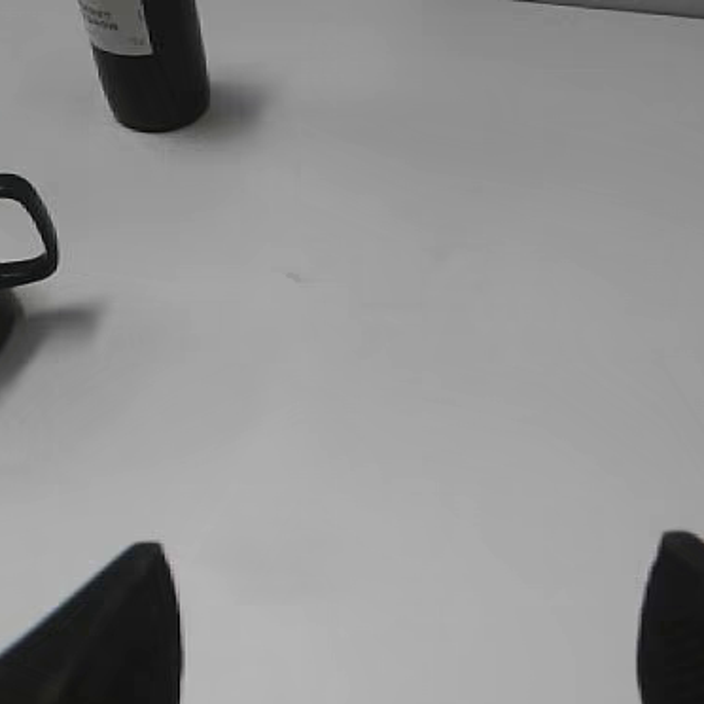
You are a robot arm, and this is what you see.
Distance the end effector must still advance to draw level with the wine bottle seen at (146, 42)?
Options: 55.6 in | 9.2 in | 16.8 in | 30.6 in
16.8 in
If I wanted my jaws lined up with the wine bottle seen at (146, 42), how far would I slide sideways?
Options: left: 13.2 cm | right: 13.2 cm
left: 13.2 cm
